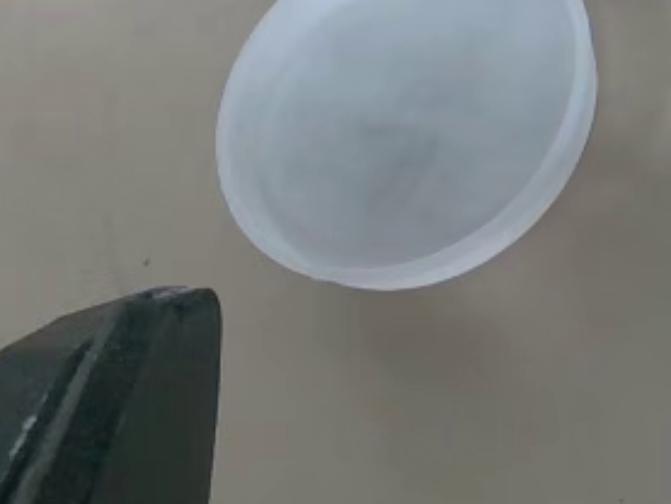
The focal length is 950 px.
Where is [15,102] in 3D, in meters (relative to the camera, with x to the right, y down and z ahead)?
(-0.071, -0.034, 0.223)

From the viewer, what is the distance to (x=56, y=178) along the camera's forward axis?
0.20m

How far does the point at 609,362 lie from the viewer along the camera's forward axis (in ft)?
0.41

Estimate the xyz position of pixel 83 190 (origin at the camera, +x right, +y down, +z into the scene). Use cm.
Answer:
(-5.0, -1.2, 19.7)

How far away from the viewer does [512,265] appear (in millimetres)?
138

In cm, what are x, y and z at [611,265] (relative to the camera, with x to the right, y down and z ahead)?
(3.9, 0.2, 13.0)

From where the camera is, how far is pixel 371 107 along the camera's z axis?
0.17 metres

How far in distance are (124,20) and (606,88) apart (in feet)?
0.38

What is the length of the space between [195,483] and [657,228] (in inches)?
2.91

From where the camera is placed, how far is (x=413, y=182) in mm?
154

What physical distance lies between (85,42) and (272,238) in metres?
0.09

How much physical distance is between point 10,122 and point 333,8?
0.09 metres

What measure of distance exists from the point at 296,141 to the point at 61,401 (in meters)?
0.10

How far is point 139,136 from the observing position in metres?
0.20

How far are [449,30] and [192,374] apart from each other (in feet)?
0.31

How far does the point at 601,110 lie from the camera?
14.2 cm

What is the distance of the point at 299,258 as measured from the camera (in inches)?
6.09

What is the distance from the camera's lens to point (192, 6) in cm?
20.5
